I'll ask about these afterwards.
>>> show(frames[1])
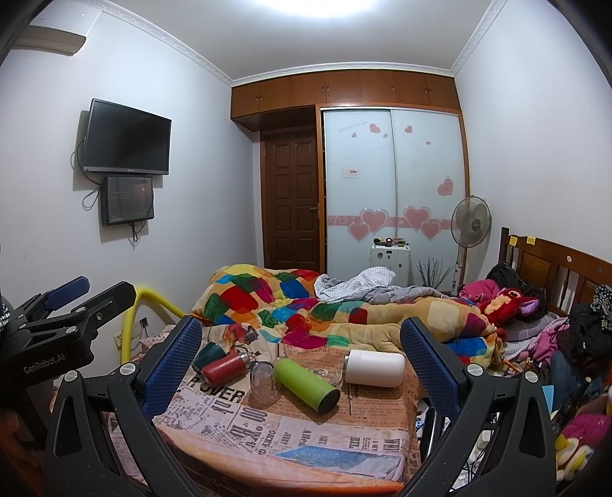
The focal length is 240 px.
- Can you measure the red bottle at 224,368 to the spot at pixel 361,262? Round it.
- ~2.0 m
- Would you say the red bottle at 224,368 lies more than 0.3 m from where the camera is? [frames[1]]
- yes
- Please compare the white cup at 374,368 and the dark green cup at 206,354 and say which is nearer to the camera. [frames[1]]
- the white cup
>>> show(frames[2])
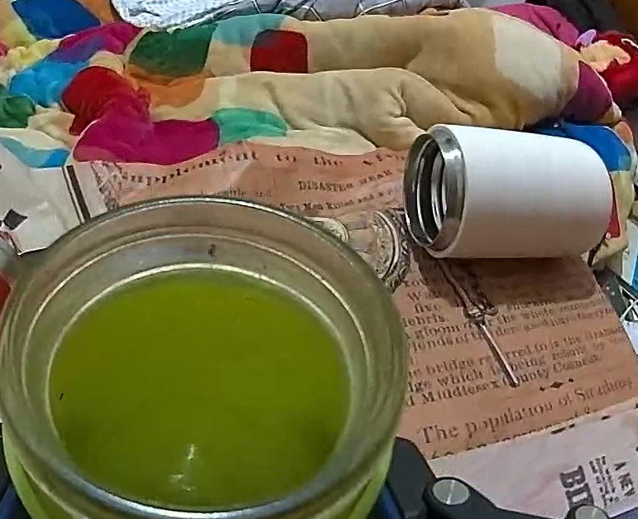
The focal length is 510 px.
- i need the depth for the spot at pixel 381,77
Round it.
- ~0.6 m
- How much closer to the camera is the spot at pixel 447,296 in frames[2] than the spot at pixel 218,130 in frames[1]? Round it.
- 1.8 m
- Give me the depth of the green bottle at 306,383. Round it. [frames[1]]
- ~0.4 m
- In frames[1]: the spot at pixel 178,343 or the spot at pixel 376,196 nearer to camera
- the spot at pixel 178,343
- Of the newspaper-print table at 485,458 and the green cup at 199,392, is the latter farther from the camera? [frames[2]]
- no
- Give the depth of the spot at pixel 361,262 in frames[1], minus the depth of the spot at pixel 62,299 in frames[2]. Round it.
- 2.3 m
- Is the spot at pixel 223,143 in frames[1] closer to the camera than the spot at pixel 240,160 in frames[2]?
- no
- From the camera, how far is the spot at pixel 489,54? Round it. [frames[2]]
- ~0.6 m
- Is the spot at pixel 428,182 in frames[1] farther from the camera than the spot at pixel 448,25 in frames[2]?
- yes
